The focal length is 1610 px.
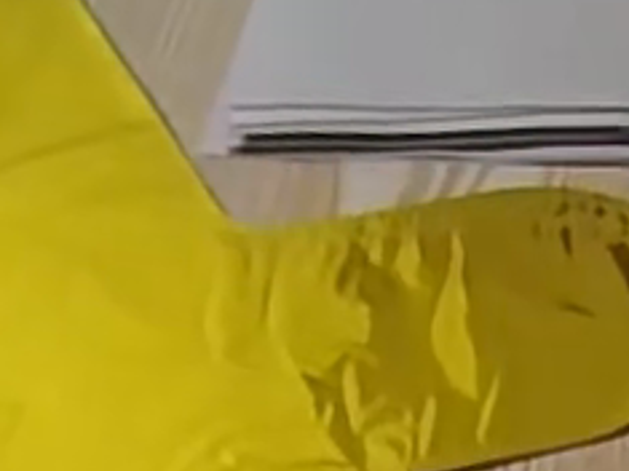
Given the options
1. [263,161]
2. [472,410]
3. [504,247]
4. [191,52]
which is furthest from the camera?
[191,52]

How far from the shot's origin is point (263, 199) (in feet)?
1.977

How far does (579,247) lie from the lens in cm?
55.1

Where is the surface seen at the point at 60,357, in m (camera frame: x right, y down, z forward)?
(-0.085, 0.041, 0.548)

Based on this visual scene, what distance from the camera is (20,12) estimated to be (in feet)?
2.372

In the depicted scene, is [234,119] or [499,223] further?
[234,119]

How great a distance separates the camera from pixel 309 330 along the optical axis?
1.778 ft

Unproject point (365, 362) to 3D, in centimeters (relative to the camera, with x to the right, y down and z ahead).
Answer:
(1.7, 4.2, 52.7)

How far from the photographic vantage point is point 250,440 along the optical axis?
506mm

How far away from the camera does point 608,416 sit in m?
0.494

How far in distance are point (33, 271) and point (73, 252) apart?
1.6 cm

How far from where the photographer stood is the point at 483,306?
1.769 feet

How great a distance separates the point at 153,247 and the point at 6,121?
11.9 cm

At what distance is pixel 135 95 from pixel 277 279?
0.461 feet

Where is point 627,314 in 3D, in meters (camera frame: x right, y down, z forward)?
(0.103, 0.026, 0.522)

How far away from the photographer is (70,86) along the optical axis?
0.679 meters

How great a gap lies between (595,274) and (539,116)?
0.325 ft

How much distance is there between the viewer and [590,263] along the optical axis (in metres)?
0.544

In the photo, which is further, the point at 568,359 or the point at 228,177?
the point at 228,177

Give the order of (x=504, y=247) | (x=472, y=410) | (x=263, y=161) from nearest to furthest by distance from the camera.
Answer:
(x=472, y=410) < (x=504, y=247) < (x=263, y=161)

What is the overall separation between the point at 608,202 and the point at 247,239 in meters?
0.131
